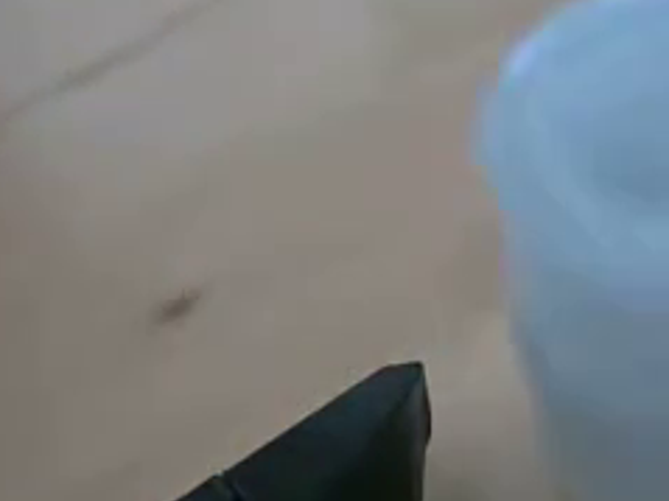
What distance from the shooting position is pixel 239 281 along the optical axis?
0.466ft

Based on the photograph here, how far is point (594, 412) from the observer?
0.280ft

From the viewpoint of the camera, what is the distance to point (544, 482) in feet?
0.37

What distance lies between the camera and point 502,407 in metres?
0.12

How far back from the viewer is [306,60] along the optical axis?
16.6 centimetres

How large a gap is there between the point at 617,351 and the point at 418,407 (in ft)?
0.10

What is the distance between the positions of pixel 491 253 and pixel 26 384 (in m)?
0.07

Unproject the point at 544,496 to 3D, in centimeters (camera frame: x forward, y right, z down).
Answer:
(11.1, 2.6, 3.1)

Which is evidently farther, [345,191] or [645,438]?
[345,191]

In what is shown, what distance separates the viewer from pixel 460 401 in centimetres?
12.1

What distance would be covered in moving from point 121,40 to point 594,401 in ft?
0.42

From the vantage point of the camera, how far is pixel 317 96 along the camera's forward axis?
0.16 metres

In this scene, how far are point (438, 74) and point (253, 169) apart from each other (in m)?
0.04

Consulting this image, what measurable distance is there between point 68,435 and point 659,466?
0.270 feet

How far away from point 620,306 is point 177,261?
3.51 inches

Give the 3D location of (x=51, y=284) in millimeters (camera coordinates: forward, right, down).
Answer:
(151, -41, 5)

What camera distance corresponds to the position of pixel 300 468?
7.9 cm

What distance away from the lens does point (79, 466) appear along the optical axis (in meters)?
0.13

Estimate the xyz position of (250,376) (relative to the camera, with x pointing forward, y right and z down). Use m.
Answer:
(0.132, -0.011, 0.017)

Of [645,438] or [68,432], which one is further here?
[68,432]
